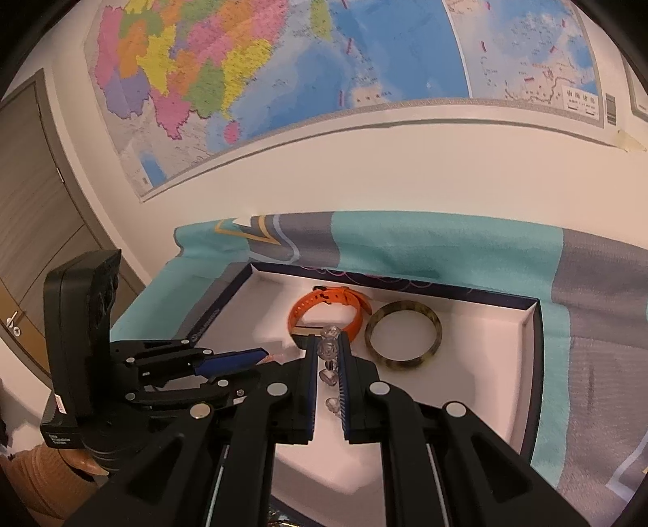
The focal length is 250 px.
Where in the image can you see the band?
(324, 312)

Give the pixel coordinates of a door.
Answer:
(37, 211)

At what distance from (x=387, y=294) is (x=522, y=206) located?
0.521 feet

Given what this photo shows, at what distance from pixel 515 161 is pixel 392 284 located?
0.161 metres

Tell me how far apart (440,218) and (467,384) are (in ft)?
0.512

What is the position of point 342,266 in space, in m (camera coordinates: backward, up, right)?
(-0.308, 0.017, 0.021)

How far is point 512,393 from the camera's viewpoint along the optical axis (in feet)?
0.404

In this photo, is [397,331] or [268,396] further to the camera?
[397,331]

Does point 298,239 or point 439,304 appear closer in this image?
point 439,304

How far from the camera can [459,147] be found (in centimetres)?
17.2

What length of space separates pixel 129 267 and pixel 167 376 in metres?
1.383

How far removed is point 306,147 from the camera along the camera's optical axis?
0.246 m

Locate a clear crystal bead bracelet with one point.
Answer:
(328, 356)

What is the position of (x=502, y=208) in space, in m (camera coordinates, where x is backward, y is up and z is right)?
(-0.185, 0.068, 0.169)

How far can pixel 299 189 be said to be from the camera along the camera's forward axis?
0.962 feet

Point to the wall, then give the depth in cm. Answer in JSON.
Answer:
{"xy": [297, 172], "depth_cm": 27.7}

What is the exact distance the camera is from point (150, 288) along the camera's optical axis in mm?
422

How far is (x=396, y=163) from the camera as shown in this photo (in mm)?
214

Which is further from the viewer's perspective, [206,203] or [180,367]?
[206,203]

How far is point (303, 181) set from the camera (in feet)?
0.926

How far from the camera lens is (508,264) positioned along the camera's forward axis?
0.195m
